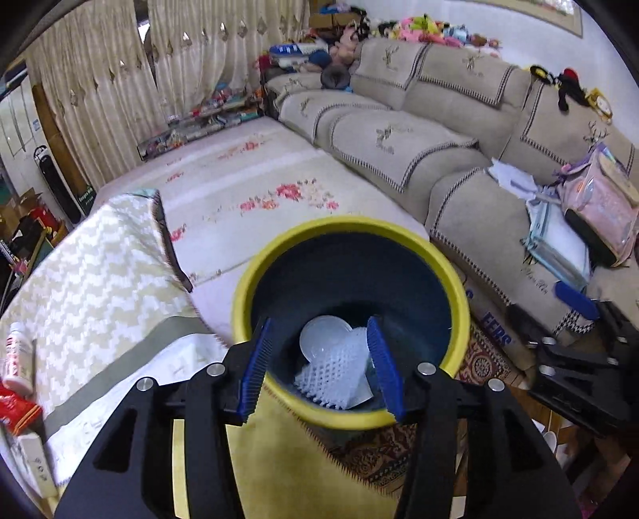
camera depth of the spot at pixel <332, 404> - 321 mm
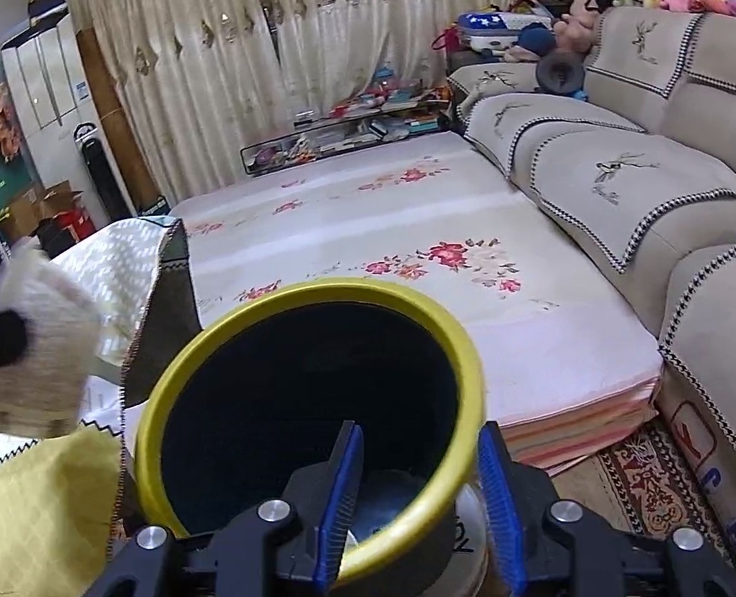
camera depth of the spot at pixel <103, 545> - 145 mm
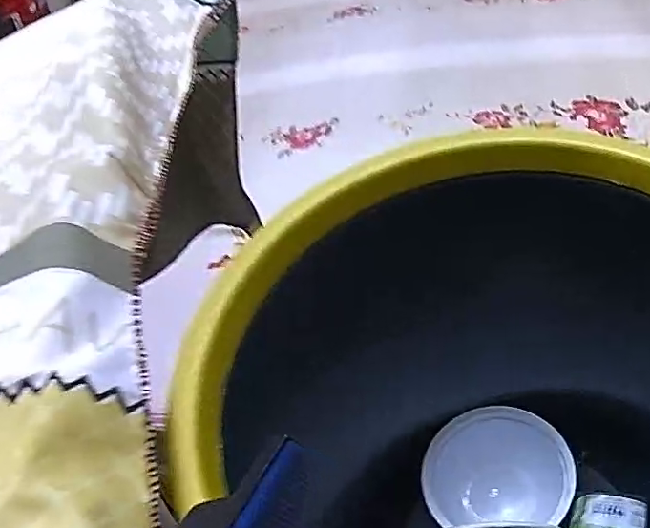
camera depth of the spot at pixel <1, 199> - 235 mm
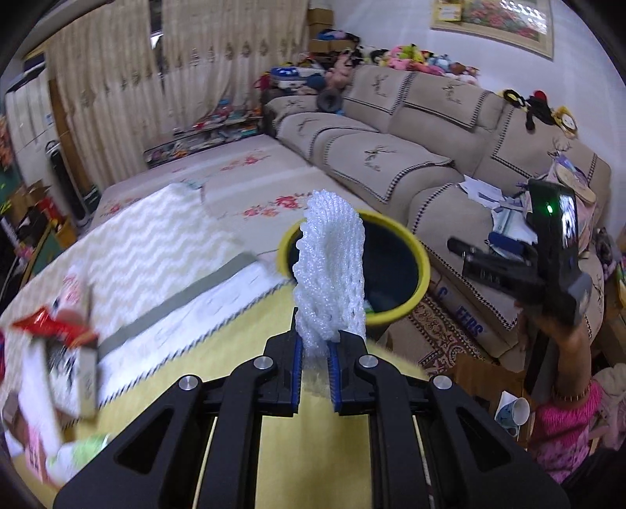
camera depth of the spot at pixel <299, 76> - 1760 mm
